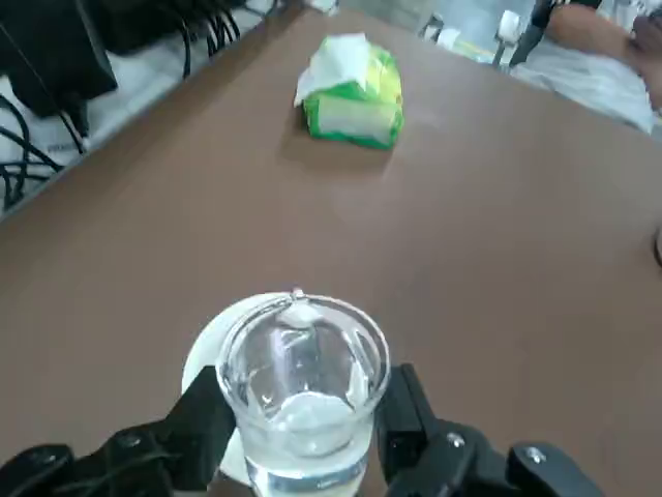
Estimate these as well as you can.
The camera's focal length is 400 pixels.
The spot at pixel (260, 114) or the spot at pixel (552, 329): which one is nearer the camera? the spot at pixel (552, 329)
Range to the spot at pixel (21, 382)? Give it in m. approx. 0.254 metres
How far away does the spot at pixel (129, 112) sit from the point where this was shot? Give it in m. approx. 0.422 metres
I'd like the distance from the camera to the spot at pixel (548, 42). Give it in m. approx. 1.089 metres
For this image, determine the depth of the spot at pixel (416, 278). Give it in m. approx. 0.368 metres
